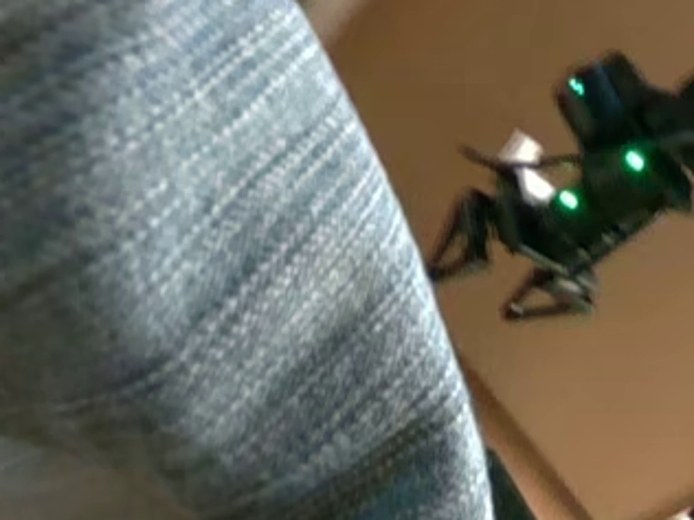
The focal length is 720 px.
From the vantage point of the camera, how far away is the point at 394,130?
40.97 inches

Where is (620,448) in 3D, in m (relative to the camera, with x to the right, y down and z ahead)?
(0.381, 0.263, 0.963)

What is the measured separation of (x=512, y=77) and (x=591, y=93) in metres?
0.430

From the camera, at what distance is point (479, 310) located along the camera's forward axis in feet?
3.384

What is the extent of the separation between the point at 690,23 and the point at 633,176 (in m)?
0.439

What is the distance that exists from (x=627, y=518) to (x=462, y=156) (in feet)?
1.844

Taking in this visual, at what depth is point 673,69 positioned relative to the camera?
0.819 meters

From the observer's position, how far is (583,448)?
0.992 metres

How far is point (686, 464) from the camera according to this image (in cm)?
91.9

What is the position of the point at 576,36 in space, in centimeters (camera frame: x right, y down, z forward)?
(29.3, -28.6, 87.4)

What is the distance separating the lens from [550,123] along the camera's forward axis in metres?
0.915

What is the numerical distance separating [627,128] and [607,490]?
667 mm

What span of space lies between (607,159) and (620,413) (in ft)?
1.854

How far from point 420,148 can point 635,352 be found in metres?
0.413

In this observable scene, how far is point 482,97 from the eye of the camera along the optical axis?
0.960 meters

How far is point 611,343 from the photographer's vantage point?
93.7 centimetres

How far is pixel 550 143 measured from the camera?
0.919 meters

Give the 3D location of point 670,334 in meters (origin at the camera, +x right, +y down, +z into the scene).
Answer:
(0.423, 0.098, 0.892)
